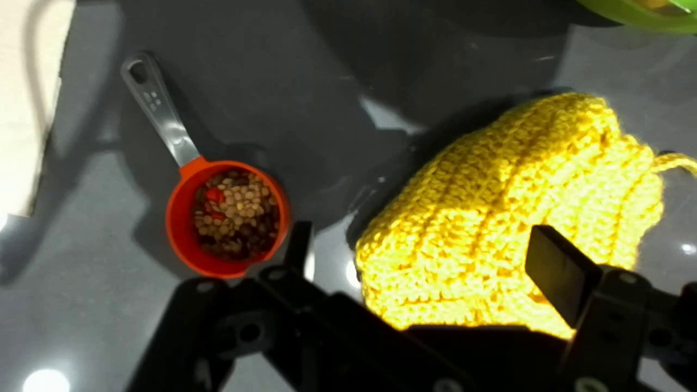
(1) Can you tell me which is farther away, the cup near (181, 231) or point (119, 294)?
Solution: point (119, 294)
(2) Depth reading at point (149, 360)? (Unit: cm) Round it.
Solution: 8 cm
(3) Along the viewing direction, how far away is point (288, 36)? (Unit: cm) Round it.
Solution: 23 cm
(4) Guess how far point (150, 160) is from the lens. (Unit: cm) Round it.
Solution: 24 cm
